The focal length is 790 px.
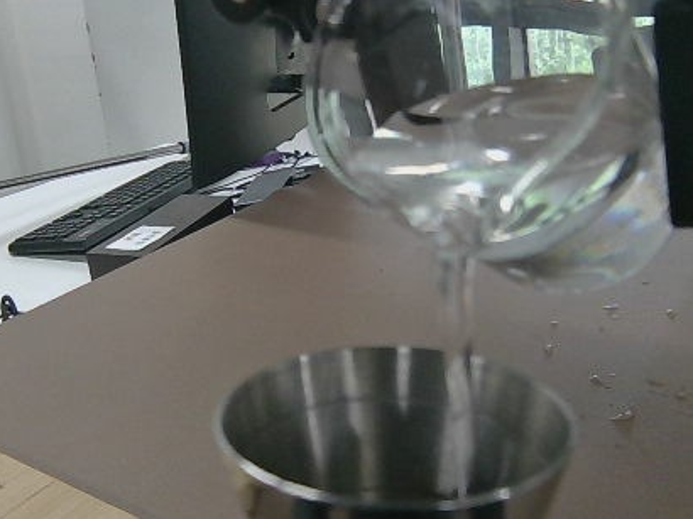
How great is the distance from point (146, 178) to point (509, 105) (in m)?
1.329

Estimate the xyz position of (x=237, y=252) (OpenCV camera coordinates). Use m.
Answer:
(-0.109, -0.007, 0.780)

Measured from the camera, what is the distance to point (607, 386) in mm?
508

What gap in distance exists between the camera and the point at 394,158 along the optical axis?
12.3 centimetres

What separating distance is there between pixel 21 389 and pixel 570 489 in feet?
1.229

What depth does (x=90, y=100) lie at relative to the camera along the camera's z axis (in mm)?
2291

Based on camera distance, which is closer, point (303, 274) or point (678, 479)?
point (678, 479)

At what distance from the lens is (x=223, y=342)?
60.0cm

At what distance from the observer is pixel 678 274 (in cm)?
66.1

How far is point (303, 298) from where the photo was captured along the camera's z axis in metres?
0.668

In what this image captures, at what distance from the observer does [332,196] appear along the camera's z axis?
0.935 m

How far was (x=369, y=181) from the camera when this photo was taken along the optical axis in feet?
0.403

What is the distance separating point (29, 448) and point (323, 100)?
1.409 ft

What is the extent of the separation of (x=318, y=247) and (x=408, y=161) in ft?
2.162

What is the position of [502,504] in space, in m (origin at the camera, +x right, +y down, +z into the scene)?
(0.029, 0.045, 0.147)

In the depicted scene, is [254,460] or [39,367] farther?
[39,367]

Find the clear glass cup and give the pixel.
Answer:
[487, 90]

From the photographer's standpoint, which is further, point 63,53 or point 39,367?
point 63,53
